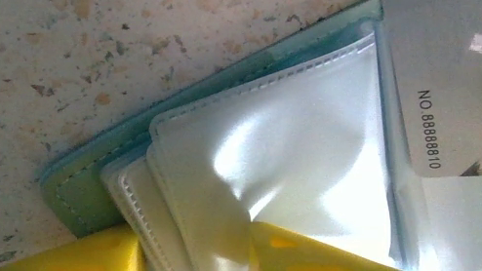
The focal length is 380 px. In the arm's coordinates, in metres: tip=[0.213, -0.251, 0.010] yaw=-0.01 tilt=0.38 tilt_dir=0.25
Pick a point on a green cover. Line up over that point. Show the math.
Green cover: pixel (77, 194)
Spot straight below the gripper: (195, 240)
Offset right in the picture ≈ -0.025 m
Offset up in the picture ≈ 0.017 m
Picture right, in the arm's axes = (cos(yaw), sin(yaw)) = (cos(-0.01), sin(-0.01)) = (1.000, -0.010)
Picture up, in the arm's axes = (-sin(yaw), cos(yaw)) = (0.010, 1.000)
Move = offset right × picture right + offset up × picture up = -0.025 × (1.000, -0.010) + 0.017 × (0.010, 1.000) = (-0.025, 0.017) m
Goal = tip + move = (0.213, -0.251) + (-0.025, 0.017) = (0.188, -0.234) m
Distance to move = √((-0.025)² + 0.017²) = 0.030 m
Lined up before the move (within 0.02 m)? 0.030 ≥ 0.02, so no
